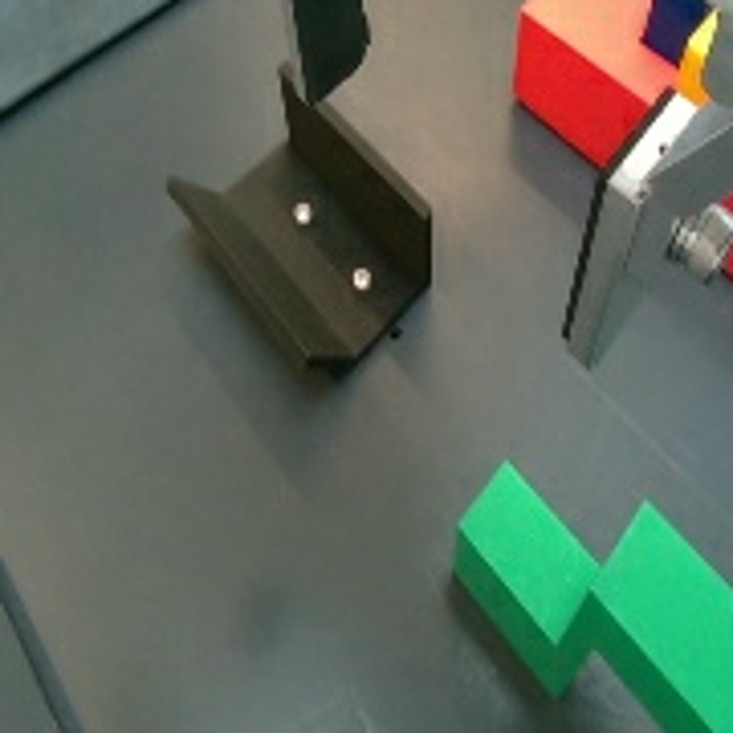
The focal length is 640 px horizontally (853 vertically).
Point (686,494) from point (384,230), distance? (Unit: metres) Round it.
0.19
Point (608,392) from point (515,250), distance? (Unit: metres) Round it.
0.08
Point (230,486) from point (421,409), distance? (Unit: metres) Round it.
0.10
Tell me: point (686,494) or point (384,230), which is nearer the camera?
point (686,494)
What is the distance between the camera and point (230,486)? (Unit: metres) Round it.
0.32
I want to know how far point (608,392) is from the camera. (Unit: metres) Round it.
0.32
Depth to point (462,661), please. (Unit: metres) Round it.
0.28
